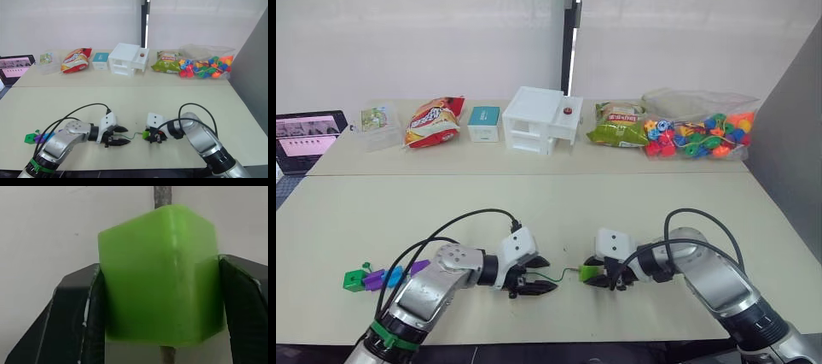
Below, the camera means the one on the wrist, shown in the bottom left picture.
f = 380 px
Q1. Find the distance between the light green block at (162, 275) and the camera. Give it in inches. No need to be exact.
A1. Roughly 3 inches.

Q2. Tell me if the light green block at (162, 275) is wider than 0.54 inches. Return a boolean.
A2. True

